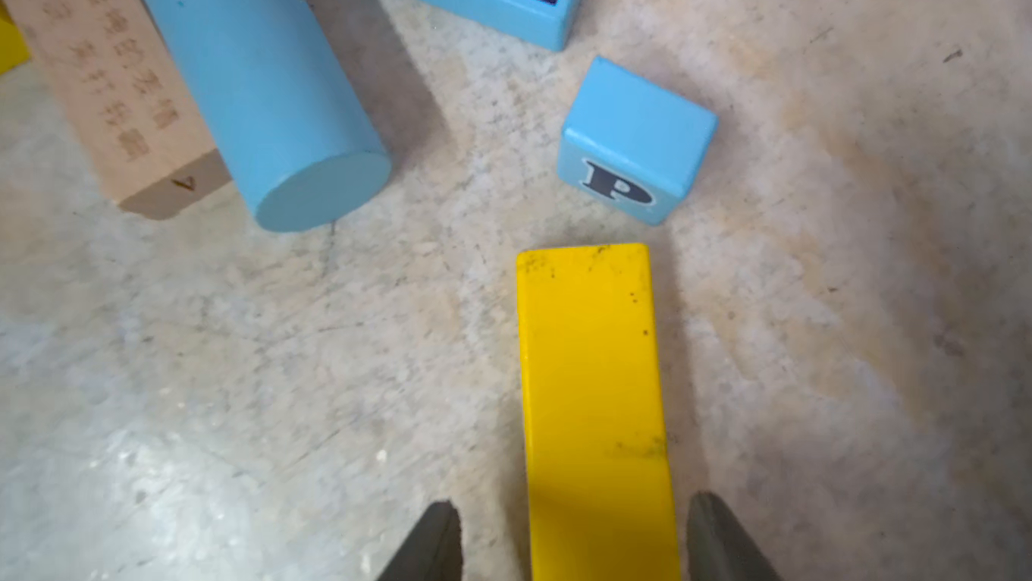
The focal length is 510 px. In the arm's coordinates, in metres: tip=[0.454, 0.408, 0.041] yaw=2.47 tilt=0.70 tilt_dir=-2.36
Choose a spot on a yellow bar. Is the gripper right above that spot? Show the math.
Yellow bar: pixel (601, 507)
Going straight down, the gripper lands at: (567, 527)
Error right in the image ≈ 0.007 m
Error up in the image ≈ 0.004 m
Image right, in the arm's axes = (cos(yaw), sin(yaw)) = (cos(2.47), sin(2.47)) = (-0.783, 0.622)
Image up, in the arm's axes = (-sin(yaw), cos(yaw)) = (-0.622, -0.783)
Move = error right × image right + error up × image up = 0.007 × (-0.783, 0.622) + 0.004 × (-0.622, -0.783) = (-0.008, 0.001) m
New position = tip + move = (0.454, 0.408) + (-0.008, 0.001) = (0.446, 0.409) m
Distance to move = √((-0.008)² + 0.001²) = 0.008 m
Lined up (within 0.02 m)? 0.008 < 0.02, so yes
